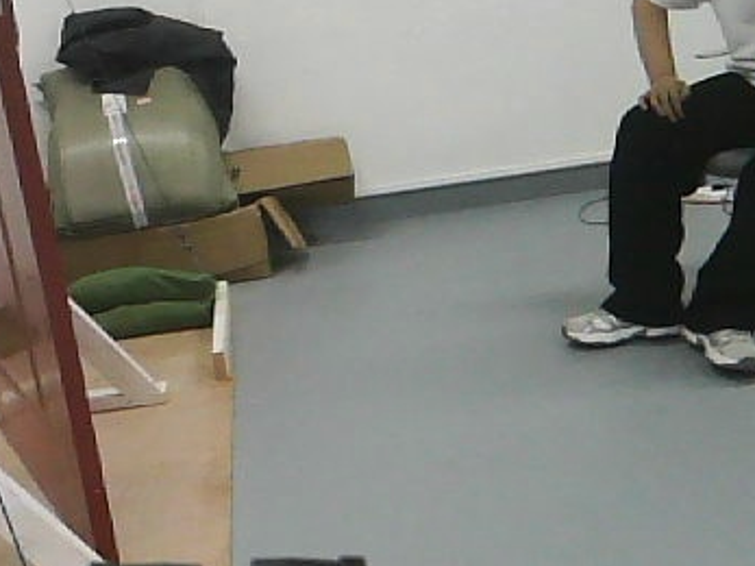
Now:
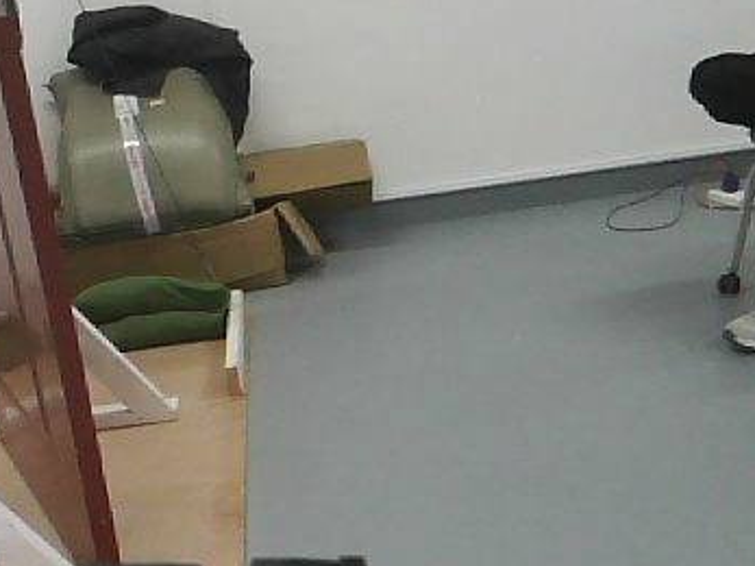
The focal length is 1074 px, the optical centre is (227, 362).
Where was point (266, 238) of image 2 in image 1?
[251, 232]
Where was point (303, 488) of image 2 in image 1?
[286, 464]
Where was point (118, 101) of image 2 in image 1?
[107, 99]
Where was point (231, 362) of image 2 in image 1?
[218, 349]
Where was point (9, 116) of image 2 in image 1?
[8, 110]
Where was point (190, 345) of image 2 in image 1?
[179, 333]
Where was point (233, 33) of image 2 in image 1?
[217, 34]
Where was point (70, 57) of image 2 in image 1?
[59, 57]
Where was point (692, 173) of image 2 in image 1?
hidden
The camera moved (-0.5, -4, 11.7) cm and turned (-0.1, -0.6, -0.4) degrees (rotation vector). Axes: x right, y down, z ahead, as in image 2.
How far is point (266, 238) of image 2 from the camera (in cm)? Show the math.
Match in image 1: (251, 232)
Lens distortion: small
Without the rotation = (251, 232) rotated by (0.1, 0.6, 0.4) degrees = (263, 230)
Shift in y = 230 - 238 = -8 px, too small to triangulate
Depth by eye ~ 345.5 cm
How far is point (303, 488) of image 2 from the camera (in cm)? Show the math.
Match in image 1: (286, 464)
Lens distortion: small
Without the rotation = (286, 464) rotated by (0.1, 0.6, 0.4) degrees = (297, 463)
Shift in y = 463 - 488 = -25 px
Pixels from centre = 463 - 362 = 101 px
Depth = (focal length * move down - pixels from centre * move ahead) / shift = (1074 * (-4) - 101 * 11.7) / (-25) = (-4296 - 1181.7) / (-25) = -5477.7 / (-25) = 219.1 cm
